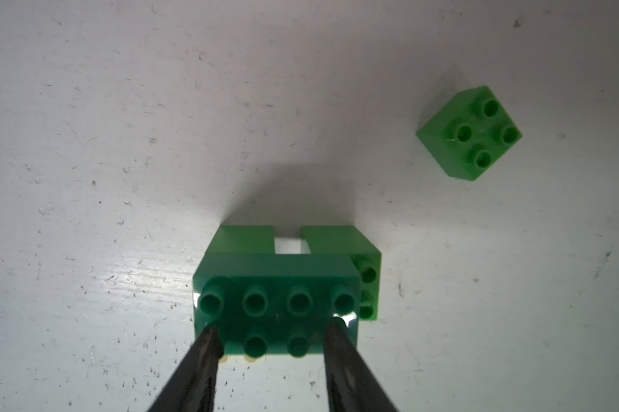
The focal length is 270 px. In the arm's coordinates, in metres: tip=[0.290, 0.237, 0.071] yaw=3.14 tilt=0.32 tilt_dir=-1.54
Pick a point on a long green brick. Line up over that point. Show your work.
Long green brick: pixel (276, 280)
Going straight down, the gripper lands at: (274, 332)
Error right in the picture ≈ 0.001 m
Error up in the picture ≈ 0.018 m
Picture right, in the arm's axes = (cos(yaw), sin(yaw)) = (cos(3.14), sin(3.14)) = (-1.000, 0.002)
Picture up, in the arm's axes = (-sin(yaw), cos(yaw)) = (-0.002, -1.000)
Move = error right × picture right + error up × picture up = 0.001 × (-1.000, 0.002) + 0.018 × (-0.002, -1.000) = (-0.001, -0.018) m
New position = tip + move = (0.290, 0.237) + (-0.001, -0.018) = (0.289, 0.219) m
Distance to move = √((-0.001)² + (-0.018)²) = 0.018 m
Lined up before the move (within 0.02 m)? 0.018 < 0.02, so yes
